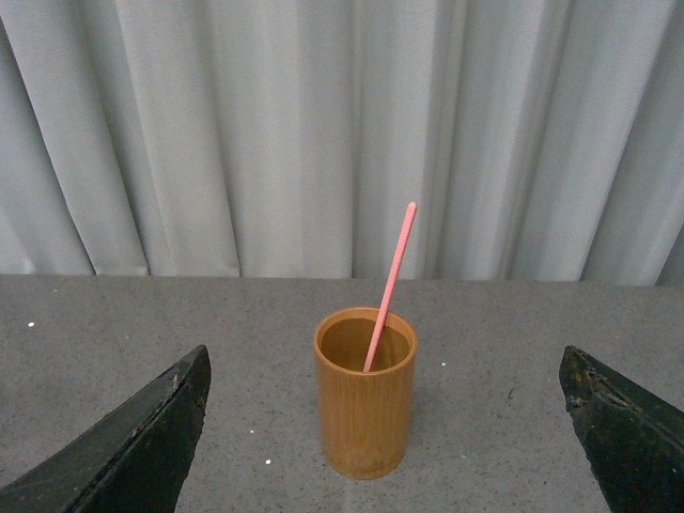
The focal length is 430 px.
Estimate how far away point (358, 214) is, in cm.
63.3
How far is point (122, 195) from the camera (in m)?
0.591
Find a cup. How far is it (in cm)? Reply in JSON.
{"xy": [364, 406], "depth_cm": 32.3}
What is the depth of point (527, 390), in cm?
45.8
